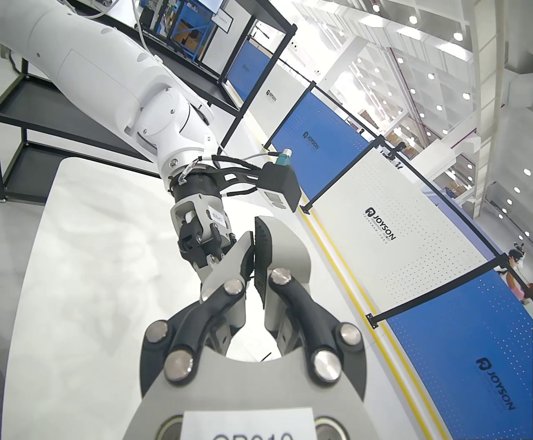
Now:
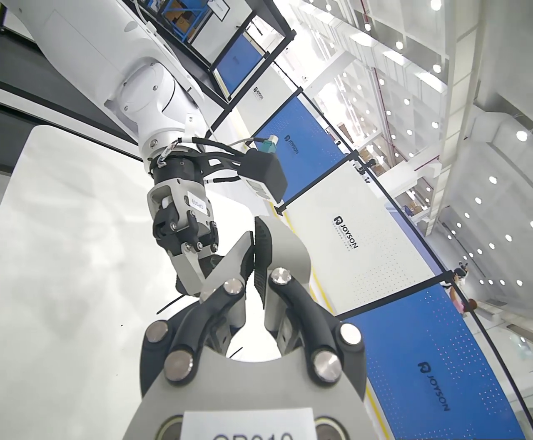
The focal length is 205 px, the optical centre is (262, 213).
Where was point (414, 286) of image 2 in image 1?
[465, 275]
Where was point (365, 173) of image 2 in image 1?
[395, 158]
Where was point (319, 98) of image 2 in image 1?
[335, 89]
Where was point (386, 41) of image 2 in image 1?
[398, 18]
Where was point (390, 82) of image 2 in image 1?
[410, 59]
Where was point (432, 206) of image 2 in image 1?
[476, 184]
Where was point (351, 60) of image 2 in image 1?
[364, 44]
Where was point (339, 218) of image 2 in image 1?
[371, 209]
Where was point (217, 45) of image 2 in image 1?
[224, 56]
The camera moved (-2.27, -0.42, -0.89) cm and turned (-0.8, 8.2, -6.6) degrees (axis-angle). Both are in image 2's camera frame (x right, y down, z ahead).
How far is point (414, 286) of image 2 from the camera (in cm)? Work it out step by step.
Same point in image 1: (465, 275)
Lens distortion: too large to triangulate
Depth by eye ≈ 137.1 cm
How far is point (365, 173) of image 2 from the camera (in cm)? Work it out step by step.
Same point in image 1: (395, 158)
Lens distortion: small
Without the rotation = (395, 158) rotated by (0.8, -8.2, 6.6) degrees = (362, 172)
Parallax in x = 362 − 365 = -3 px, too small to triangulate
Depth by eye ≈ 168.6 cm
